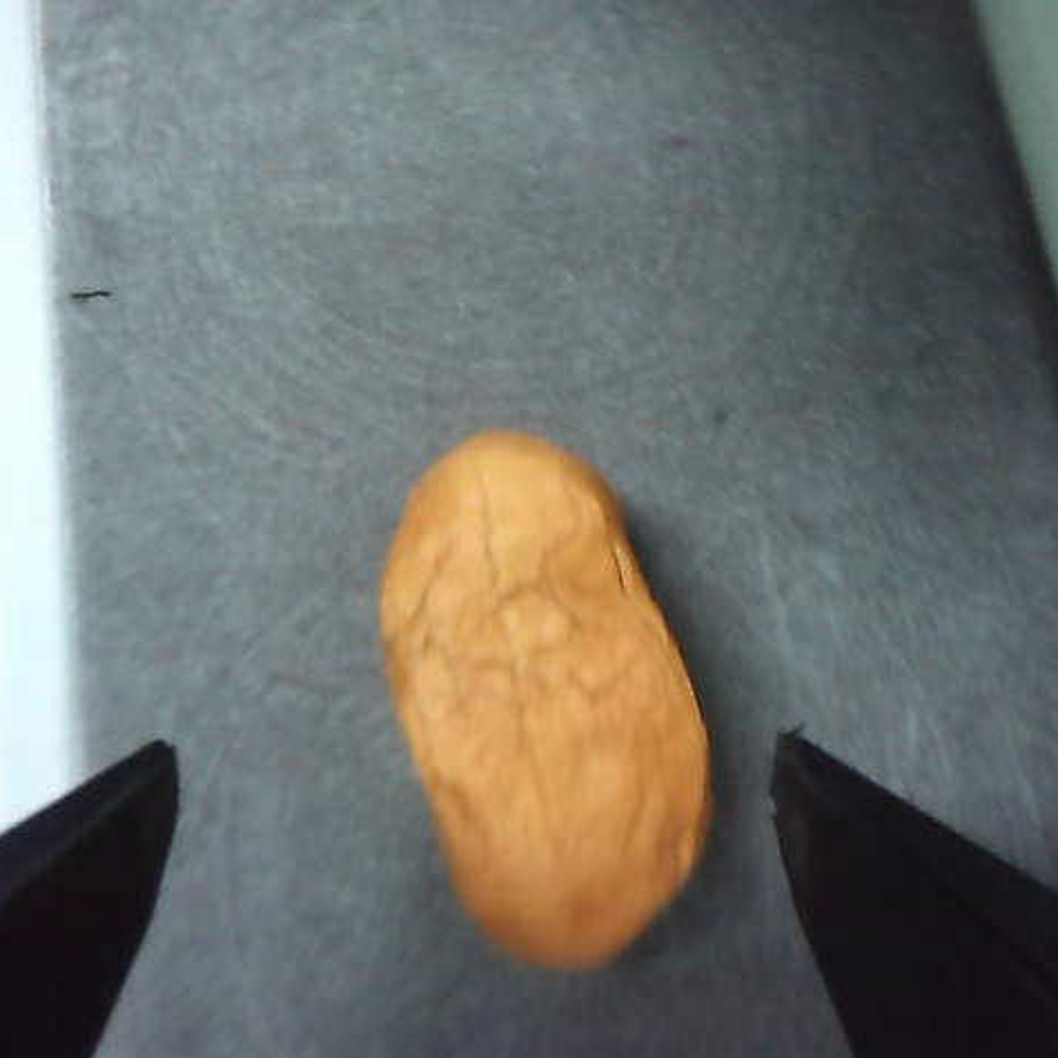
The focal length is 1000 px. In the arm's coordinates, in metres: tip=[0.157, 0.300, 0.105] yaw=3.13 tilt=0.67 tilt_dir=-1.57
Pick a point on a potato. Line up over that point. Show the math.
Potato: at (542, 691)
Going straight down, the gripper lands at: (479, 785)
Gap right in the image ≈ 0.010 m
Gap up in the image ≈ 0.014 m
Image right, in the arm's axes = (cos(yaw), sin(yaw)) = (cos(3.13), sin(3.13)) = (-1.000, 0.012)
Image up, in the arm's axes = (-sin(yaw), cos(yaw)) = (-0.012, -1.000)
Move = gap right * image right + gap up * image up = 0.010 * (-1.000, 0.012) + 0.014 * (-0.012, -1.000) = (-0.010, -0.014) m
Target = tip + move = (0.157, 0.300) + (-0.010, -0.014) = (0.147, 0.286) m
Length of the move = sqrt((-0.010)^2 + (-0.014)^2) = 0.017 m
Lined up before moving (within 0.02 m)? 0.017 < 0.02, so yes
